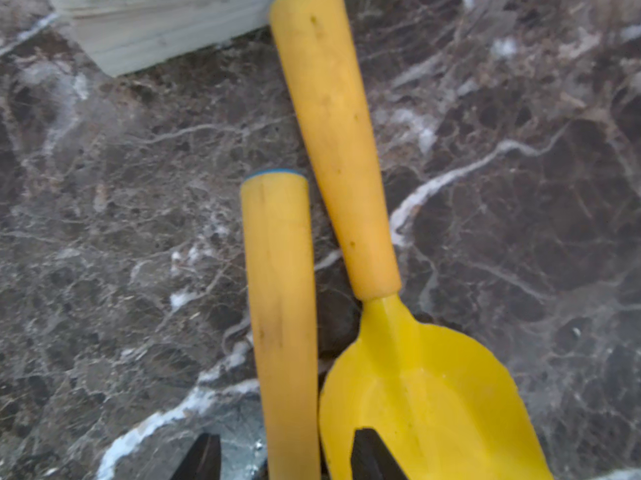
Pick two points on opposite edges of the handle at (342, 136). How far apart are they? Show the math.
Real size ~ 2.4 cm
Opposite edges: (306, 145), (372, 130)
Size in pixels = sqrt((372 - 306)**2 + (145 - 130)**2) = 68 px
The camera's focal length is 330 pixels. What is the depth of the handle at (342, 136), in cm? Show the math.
Depth = focal length * real size / size in pixels = 330 * 2.4 / 68 = 11.6 cm
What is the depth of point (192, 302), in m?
0.143
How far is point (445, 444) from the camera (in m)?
0.118
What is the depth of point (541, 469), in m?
0.113
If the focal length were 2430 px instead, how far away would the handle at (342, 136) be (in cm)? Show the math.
Depth = focal length * real size / size in pixels = 2430 * 2.4 / 68 = 85.8 cm
